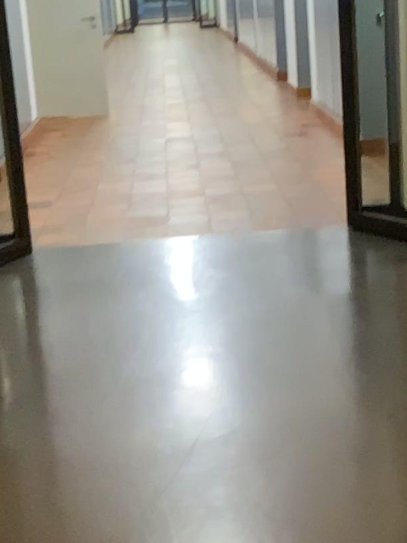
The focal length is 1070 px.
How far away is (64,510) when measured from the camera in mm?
3061

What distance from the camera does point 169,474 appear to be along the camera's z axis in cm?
323

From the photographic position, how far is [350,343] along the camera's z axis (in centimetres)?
418

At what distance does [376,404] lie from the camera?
11.8 feet

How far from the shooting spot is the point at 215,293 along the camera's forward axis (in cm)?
495
